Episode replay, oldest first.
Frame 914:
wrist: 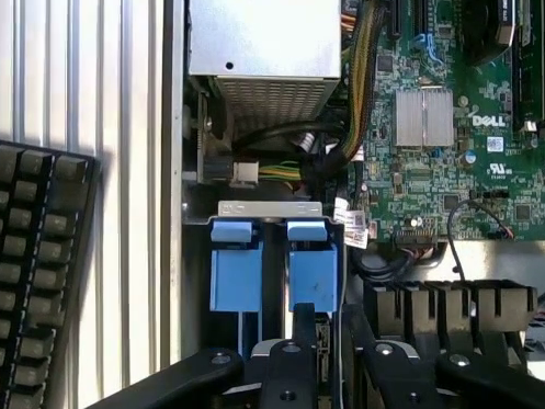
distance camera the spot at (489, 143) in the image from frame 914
It's 0.325 m away.

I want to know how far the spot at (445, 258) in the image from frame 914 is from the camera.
Looks like 0.341 m.

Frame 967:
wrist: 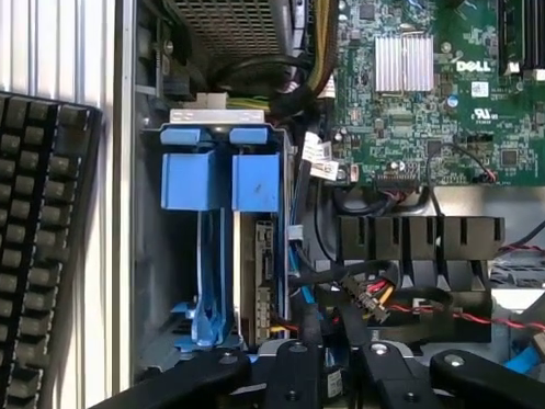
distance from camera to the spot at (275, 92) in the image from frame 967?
The spot at (275, 92) in the image from frame 967 sits about 0.341 m away.

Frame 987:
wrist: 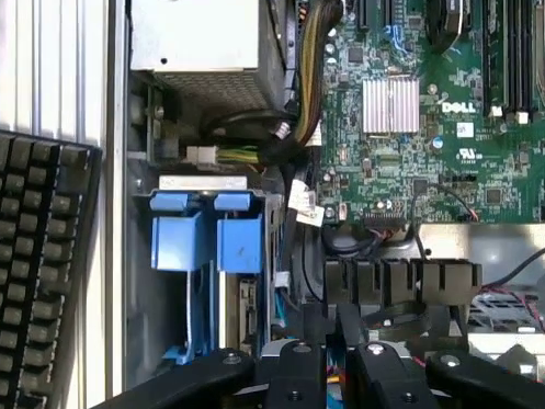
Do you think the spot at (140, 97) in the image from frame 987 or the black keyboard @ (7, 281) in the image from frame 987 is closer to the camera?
Going with the spot at (140, 97) in the image from frame 987.

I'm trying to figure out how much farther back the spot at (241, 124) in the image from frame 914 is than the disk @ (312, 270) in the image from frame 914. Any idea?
The spot at (241, 124) in the image from frame 914 sits 0.077 m further back.

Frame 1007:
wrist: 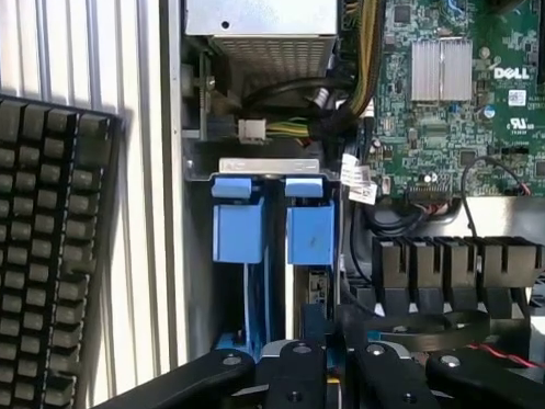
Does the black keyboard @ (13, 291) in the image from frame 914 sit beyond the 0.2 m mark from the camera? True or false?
True.

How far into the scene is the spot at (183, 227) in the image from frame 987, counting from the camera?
Somewhere near 0.219 m.

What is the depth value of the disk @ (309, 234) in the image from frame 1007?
Maybe 0.194 m.

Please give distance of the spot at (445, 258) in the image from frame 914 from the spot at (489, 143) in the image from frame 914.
Around 0.096 m, point to point.

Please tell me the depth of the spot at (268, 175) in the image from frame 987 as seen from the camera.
It's roughly 0.309 m from the lens.

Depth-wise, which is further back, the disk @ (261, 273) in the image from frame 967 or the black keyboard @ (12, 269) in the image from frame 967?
That would be the black keyboard.

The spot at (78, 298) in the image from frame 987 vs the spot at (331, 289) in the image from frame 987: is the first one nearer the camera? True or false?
False.

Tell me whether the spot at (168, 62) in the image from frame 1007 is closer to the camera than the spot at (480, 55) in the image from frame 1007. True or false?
True.

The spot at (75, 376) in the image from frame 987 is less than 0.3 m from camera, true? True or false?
False.

